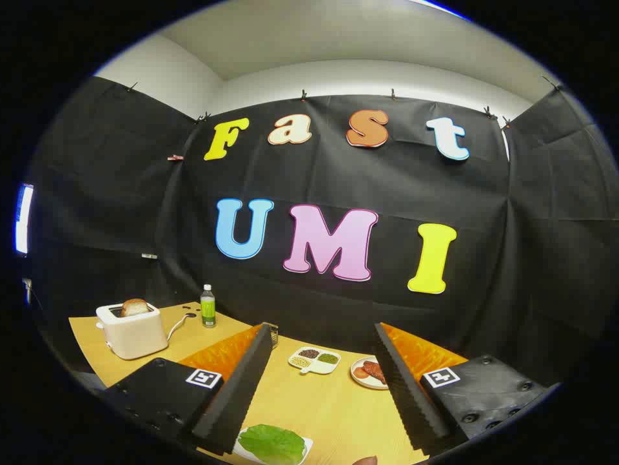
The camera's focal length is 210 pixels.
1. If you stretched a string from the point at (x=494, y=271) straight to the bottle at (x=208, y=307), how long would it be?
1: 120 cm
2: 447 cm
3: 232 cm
1: 120 cm
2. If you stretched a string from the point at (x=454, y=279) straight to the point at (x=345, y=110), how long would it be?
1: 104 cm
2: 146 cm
1: 104 cm
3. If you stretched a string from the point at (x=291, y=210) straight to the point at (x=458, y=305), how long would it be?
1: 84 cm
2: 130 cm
1: 84 cm
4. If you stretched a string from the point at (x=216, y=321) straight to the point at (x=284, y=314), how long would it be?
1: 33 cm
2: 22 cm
1: 33 cm
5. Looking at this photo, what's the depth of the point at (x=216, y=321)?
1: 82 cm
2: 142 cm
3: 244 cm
1: 82 cm
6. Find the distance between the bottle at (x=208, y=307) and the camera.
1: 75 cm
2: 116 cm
1: 75 cm
